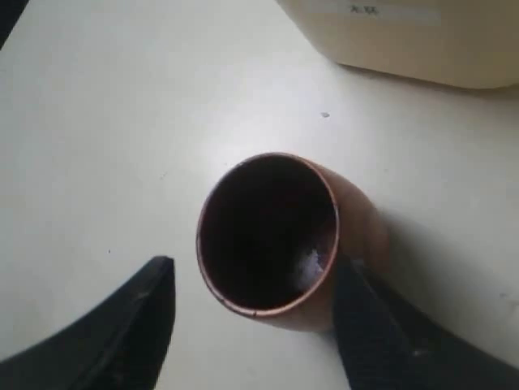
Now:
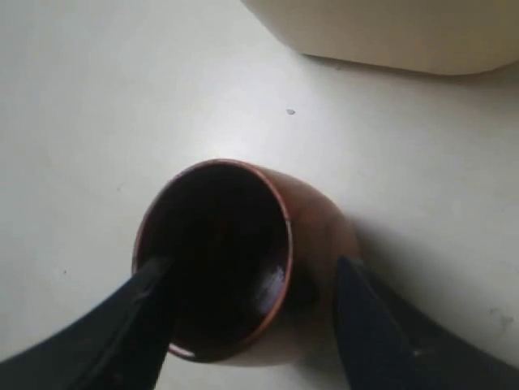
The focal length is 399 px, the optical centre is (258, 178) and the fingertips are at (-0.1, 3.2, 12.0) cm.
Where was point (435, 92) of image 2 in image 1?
[455, 103]
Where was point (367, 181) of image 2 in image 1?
[394, 178]
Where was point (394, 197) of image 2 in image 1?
[417, 193]
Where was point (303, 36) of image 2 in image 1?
[339, 47]
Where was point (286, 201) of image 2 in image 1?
[334, 189]
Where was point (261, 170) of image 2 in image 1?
[311, 163]
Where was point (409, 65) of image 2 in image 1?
[434, 78]
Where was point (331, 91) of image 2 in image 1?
[362, 98]
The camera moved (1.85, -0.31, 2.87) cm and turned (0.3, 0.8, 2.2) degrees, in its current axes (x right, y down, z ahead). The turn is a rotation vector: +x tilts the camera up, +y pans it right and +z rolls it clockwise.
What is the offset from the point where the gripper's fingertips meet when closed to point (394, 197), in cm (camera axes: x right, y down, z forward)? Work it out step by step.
Match in image 1: (417, 193)
Lens distortion: small
Corrected for the turn = (417, 193) rotated by (-0.3, -0.8, -2.2) degrees = (411, 189)
Disparity in x = 411 - 394 = 17 px
Pixels from centre = 411 - 258 = 153 px
Depth = (focal length * move right - pixels from centre * move ahead) / disparity = (399 * 1.85 - 153 * 2.87) / 17 = (738.15 - 439.11) / 17 = 299.04 / 17 = 17.6 cm
Right of the camera = (x - centre x) * depth / focal length = (394 - 258) * 17.6 / 399 = 6.0 cm
Down from the camera = (y - centre y) * depth / focal length = (197 - 178) * 17.6 / 399 = 0.8 cm
Offset = (right, down, depth) - fingertips = (6.0, 0.8, 17.6) - (-0.1, 3.2, 12.0) = (6.1, -2.4, 5.6) cm
Between the fingers? no
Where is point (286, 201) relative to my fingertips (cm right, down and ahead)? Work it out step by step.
Match in image 1: (334, 189)
Lens distortion: small
Corrected for the turn = (334, 189) rotated by (-0.3, -0.8, -2.2) degrees = (329, 188)
Disparity in x = 329 - 286 = 43 px
Pixels from centre = 329 - 258 = 71 px
Depth = (focal length * move right - pixels from centre * move ahead) / disparity = (399 * 1.85 - 71 * 2.87) / 43 = (738.15 - 203.77) / 43 = 534.38 / 43 = 12.4 cm
Right of the camera = (x - centre x) * depth / focal length = (286 - 258) * 12.4 / 399 = 0.9 cm
Down from the camera = (y - centre y) * depth / focal length = (201 - 178) * 12.4 / 399 = 0.7 cm
Offset = (right, down, depth) - fingertips = (0.9, 0.7, 12.4) - (-0.1, 3.2, 12.0) = (1.0, -2.5, 0.4) cm
Between the fingers? no
